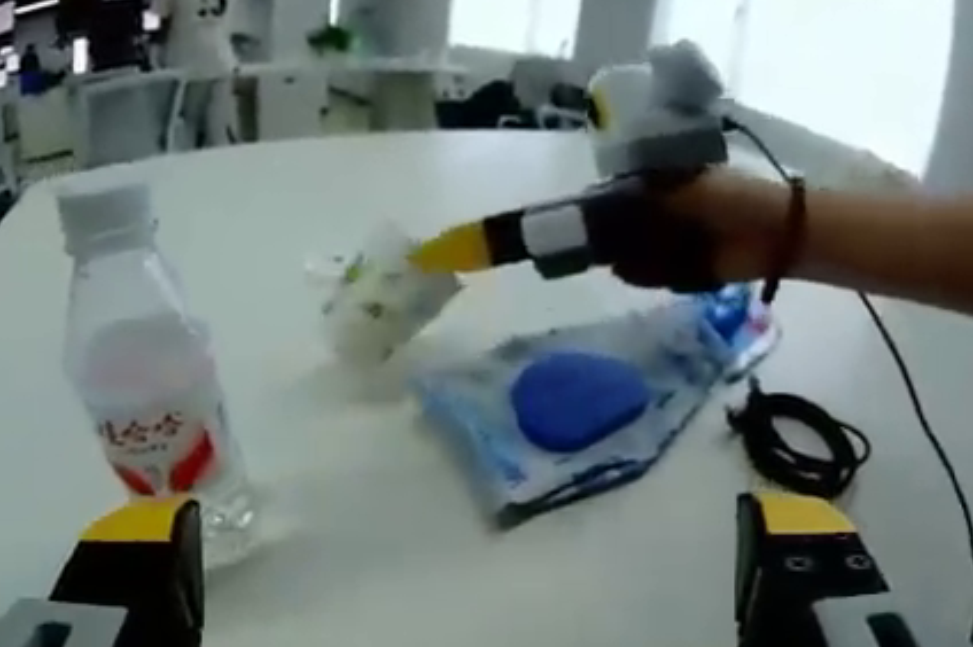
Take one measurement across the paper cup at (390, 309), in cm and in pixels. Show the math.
Real size ≈ 5.7 cm
Edges: (345, 272), (418, 332)
Size in pixels = sqrt((418 - 345)^2 + (332 - 272)^2) = 94 px
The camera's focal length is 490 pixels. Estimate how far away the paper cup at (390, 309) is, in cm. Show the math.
Distance = focal length * real size / size in pixels = 490 * 5.7 / 94 = 29.7 cm
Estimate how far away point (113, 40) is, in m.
2.194
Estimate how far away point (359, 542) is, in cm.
21.4
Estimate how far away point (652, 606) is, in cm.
18.7
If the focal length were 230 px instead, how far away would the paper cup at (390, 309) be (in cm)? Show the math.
Distance = focal length * real size / size in pixels = 230 * 5.7 / 94 = 13.9 cm
